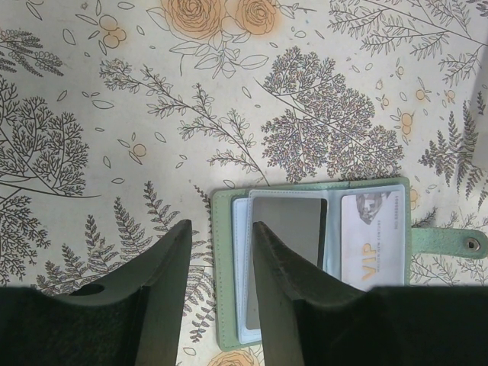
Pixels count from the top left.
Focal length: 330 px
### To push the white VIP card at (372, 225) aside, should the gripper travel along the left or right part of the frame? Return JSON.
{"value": "right"}

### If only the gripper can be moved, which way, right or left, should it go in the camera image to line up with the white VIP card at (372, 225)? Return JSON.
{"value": "right"}

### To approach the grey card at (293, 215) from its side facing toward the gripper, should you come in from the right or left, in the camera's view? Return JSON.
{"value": "left"}

